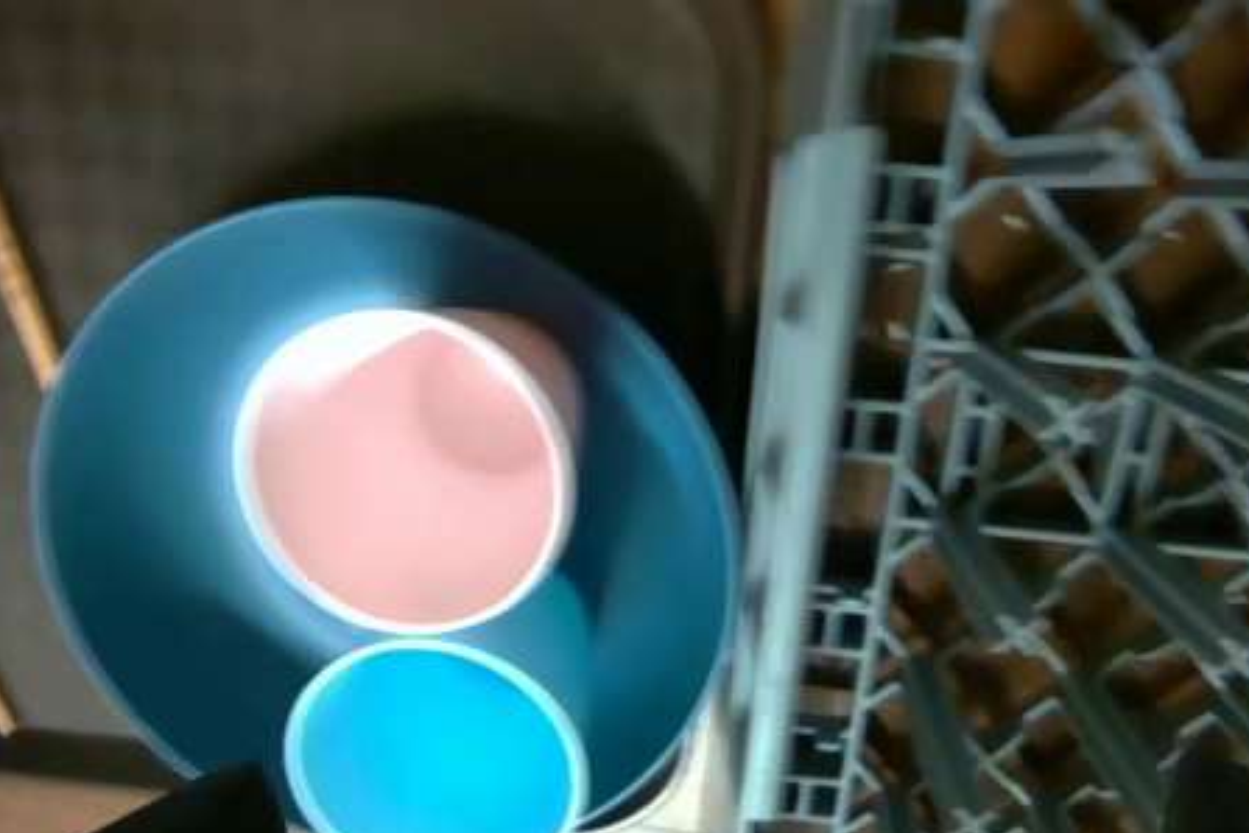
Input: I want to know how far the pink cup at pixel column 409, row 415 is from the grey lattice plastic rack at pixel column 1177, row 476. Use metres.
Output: 0.237 metres
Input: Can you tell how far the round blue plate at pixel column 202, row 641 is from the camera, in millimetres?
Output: 295 millimetres
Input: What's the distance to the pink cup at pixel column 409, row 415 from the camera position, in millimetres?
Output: 274 millimetres
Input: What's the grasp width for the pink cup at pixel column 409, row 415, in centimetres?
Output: 7.7 centimetres
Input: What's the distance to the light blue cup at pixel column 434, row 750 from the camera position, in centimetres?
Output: 27.3 centimetres
